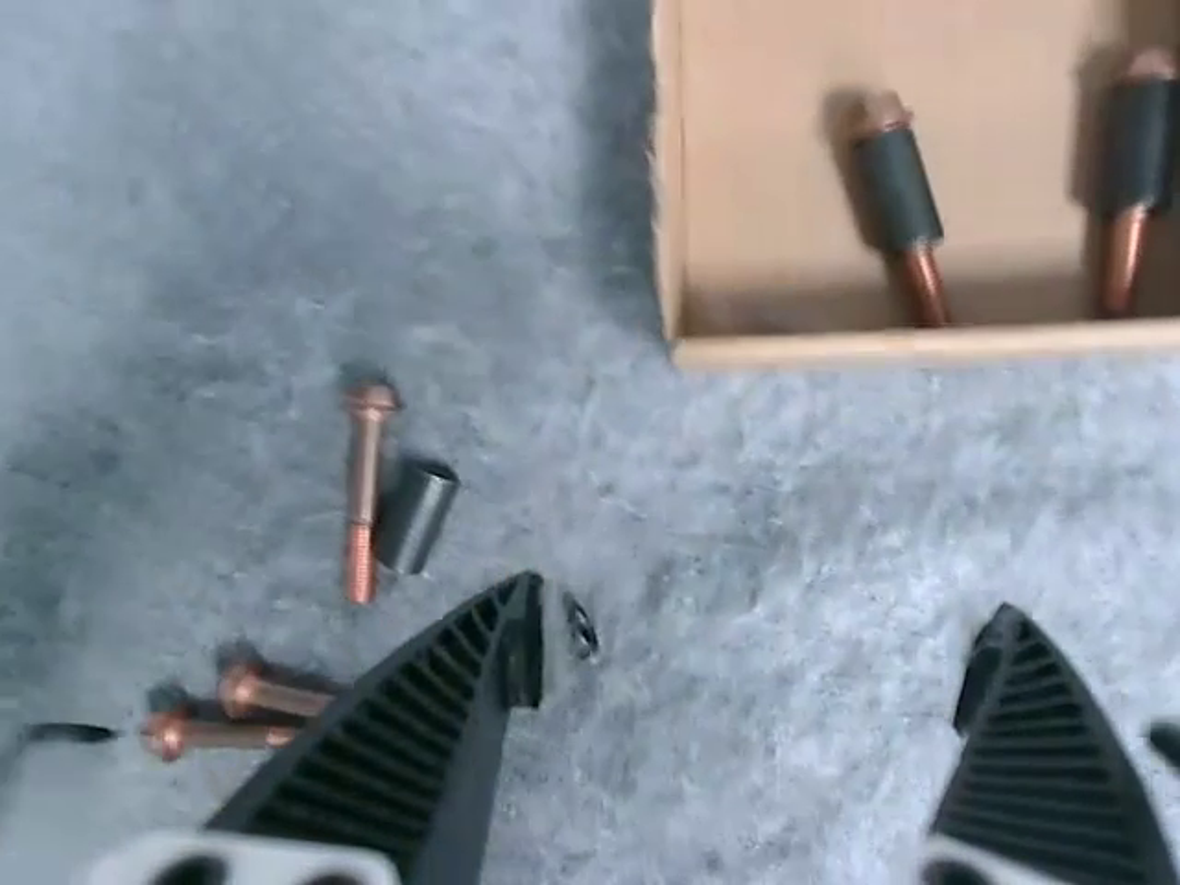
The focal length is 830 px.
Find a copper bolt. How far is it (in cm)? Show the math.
Location: (371, 404)
Edges: (368, 602), (372, 384)
Size in pixels = sqrt((372 - 368)^2 + (602 - 384)^2) = 218 px
Real size: about 7.2 cm
Distance = focal length * real size / size in pixels = 830 * 7.2 / 218 = 27.4 cm
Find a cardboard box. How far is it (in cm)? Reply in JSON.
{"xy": [771, 281], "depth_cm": 25.8}
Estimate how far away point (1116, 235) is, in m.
0.240
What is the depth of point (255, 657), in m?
0.283
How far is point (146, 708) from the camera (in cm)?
28.9
